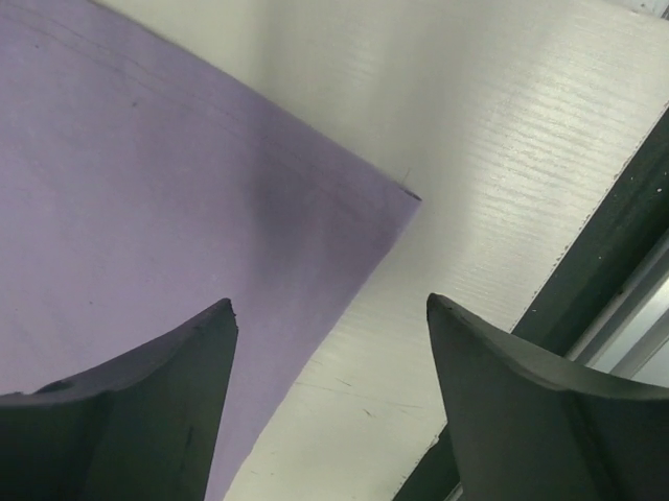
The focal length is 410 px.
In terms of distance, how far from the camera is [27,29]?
16.3 cm

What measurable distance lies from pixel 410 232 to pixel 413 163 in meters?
0.03

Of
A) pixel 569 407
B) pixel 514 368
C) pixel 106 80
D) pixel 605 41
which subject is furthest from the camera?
pixel 106 80

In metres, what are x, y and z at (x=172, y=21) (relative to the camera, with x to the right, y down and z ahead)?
(-0.061, -0.088, 0.151)

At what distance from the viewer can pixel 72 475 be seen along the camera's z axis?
0.06 metres

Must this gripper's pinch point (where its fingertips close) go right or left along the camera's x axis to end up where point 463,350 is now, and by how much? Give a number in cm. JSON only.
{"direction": "right", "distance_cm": 3.6}

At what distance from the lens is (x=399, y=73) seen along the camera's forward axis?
0.15 meters

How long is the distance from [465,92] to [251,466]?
0.25 meters

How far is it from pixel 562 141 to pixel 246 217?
0.13m

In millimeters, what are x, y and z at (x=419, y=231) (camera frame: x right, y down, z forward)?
(35, -11, 172)

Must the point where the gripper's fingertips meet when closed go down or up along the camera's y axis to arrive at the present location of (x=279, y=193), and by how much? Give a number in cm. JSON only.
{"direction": "up", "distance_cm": 4.4}

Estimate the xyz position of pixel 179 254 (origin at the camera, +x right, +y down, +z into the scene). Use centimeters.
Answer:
(-7.7, -0.1, 19.9)

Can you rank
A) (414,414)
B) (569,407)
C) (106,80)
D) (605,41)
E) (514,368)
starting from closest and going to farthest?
(569,407)
(514,368)
(605,41)
(106,80)
(414,414)

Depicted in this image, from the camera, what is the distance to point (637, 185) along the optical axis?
16.3 cm

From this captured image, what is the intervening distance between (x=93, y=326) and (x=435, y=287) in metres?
0.19

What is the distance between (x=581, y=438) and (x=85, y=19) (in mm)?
204

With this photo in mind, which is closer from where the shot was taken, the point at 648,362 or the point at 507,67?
the point at 507,67

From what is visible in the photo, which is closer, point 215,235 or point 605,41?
point 605,41

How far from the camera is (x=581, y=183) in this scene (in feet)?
0.50

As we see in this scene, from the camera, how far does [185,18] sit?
15.0 cm

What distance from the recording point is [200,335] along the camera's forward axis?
0.359 feet

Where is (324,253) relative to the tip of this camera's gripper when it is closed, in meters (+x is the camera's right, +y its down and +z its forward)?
(-0.004, -0.019, 0.035)

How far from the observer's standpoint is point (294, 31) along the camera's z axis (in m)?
0.15

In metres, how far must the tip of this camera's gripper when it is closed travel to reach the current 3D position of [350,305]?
0.05

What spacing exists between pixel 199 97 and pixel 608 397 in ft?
0.54

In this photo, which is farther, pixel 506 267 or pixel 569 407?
pixel 506 267

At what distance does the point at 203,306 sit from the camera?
0.21 meters
